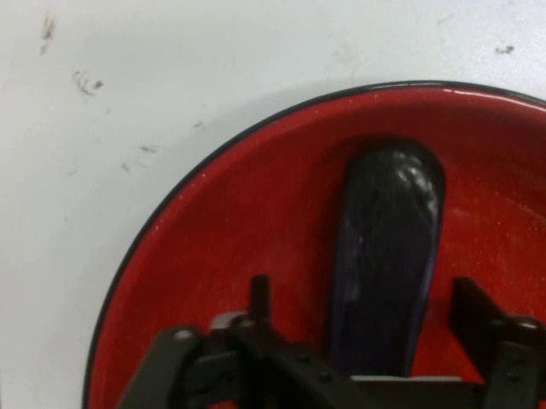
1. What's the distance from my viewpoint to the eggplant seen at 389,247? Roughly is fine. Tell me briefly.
I'd estimate 18 centimetres.
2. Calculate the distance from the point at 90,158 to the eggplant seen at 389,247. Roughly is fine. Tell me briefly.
It's about 15 centimetres.
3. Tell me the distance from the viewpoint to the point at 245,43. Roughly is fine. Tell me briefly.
Maybe 24 centimetres.
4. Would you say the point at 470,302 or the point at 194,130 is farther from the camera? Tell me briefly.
The more distant is the point at 194,130.
